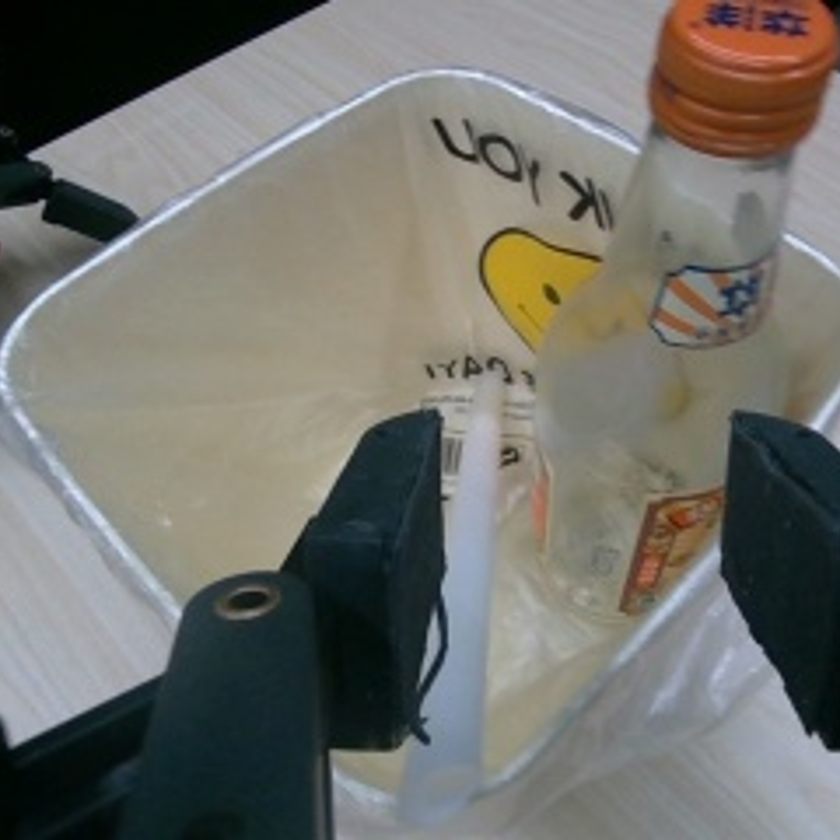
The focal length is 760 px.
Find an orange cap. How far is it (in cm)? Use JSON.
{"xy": [750, 50], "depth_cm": 11.0}
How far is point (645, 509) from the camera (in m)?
0.19
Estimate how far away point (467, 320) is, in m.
0.30
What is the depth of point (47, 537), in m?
0.30
